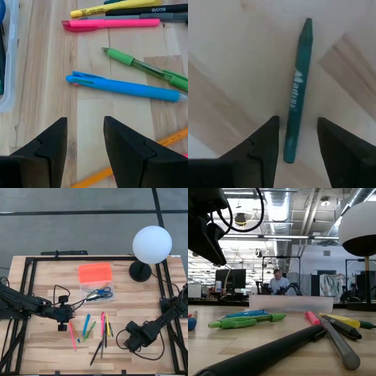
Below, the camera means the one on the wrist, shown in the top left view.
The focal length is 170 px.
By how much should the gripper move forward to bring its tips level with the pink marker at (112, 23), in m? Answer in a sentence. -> The fingertips would come level with the pink marker at (112, 23) after a forward move of 0.167 m.
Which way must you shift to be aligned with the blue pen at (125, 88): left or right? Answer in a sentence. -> Relative to my fingers, the blue pen at (125, 88) is on my right.
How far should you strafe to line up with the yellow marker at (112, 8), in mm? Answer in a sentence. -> To line the gripper up with the yellow marker at (112, 8), it needs to move 51 mm right.
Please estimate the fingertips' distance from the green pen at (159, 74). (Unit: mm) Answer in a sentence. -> The green pen at (159, 74) lies roughly 146 mm from the fingertips.
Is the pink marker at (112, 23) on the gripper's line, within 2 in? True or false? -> false
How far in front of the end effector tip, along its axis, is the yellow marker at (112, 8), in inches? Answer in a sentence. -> Measured along the approach axis, the fingertips are short of the yellow marker at (112, 8) by 7.4 in.
